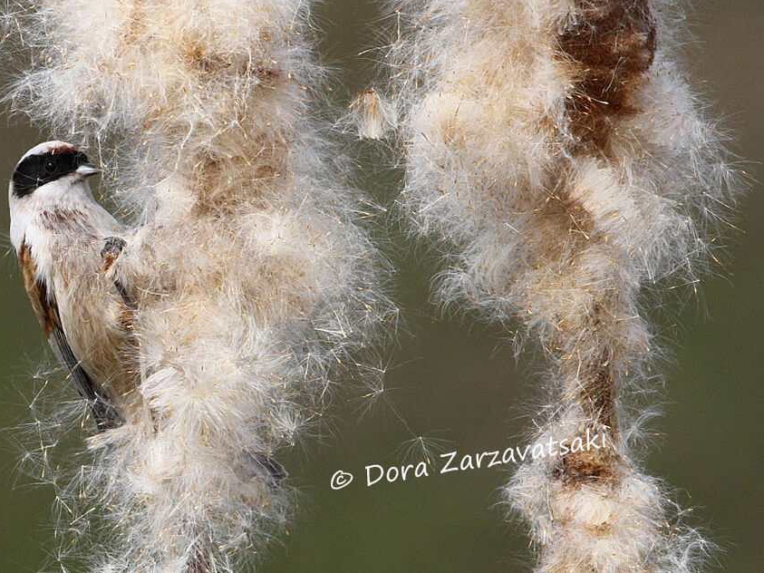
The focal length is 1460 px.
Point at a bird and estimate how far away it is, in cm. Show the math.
Position in the image: (85, 286)
Edge pixels: (22, 157), (272, 486)
Span in pixels = √((272 - 22)² + (486 - 157)²) = 413 px
Physical span ≈ 9.8 cm
Depth = focal length × physical span / span in pixels = 1460 × 9.8 / 413 = 34.6 cm
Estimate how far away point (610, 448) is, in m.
0.339
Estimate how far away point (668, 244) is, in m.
0.341
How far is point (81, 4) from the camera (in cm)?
33.0
